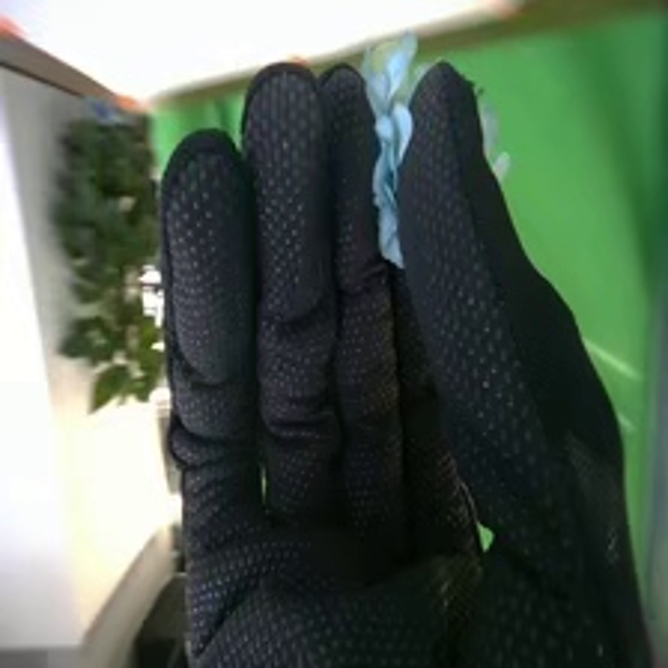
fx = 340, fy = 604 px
| shallower of pixel (335, 28) and pixel (76, 201) | Pixel (335, 28) |
| range to pixel (70, 344) | 2.45 meters |
| pixel (34, 439) depth value | 2.29 meters |
